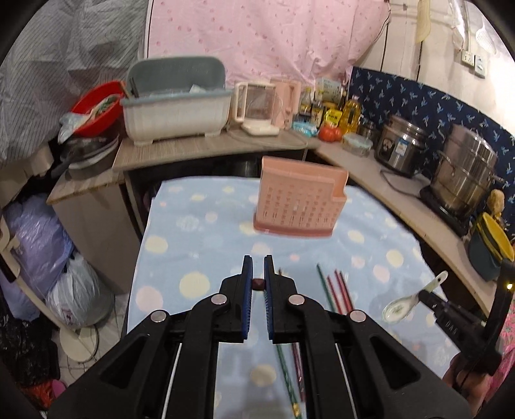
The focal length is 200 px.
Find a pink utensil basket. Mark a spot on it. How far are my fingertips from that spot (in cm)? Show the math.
Where the fingertips would meet: at (257, 261), depth ≈ 13.1 cm
Pink utensil basket: at (303, 198), depth ≈ 37.4 cm
Ahead = object depth − fingertip depth = 37.4 − 13.1 = 24.3 cm
Right of the fingertips ≈ 8.7 cm
Down from the fingertips ≈ -5.5 cm
Distance = √(ahead² + right² + down²) = √(24.3² + 8.7² + (-5.5)²) = 26.4 cm
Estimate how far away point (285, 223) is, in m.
0.41
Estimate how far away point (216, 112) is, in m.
0.63
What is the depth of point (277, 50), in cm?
78.8
